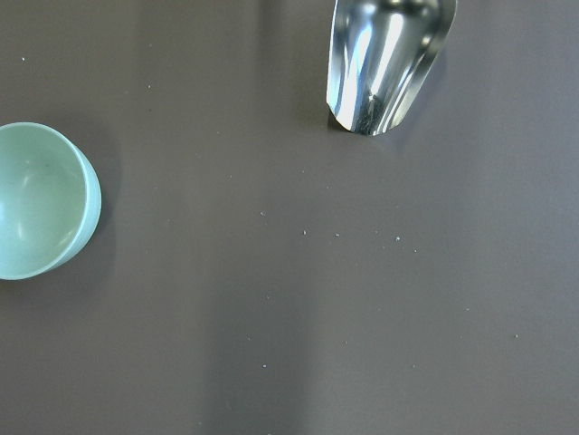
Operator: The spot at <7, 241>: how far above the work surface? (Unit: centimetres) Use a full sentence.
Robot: Relative to the work surface, the height of the spot at <7, 241> is 2.1 cm.
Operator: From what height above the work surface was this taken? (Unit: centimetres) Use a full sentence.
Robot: The camera is 37.0 cm above the work surface.
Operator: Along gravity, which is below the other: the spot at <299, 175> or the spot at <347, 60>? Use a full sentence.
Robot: The one that's lower is the spot at <299, 175>.
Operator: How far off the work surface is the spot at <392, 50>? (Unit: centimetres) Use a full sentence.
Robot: The spot at <392, 50> is 2.1 cm above the work surface.
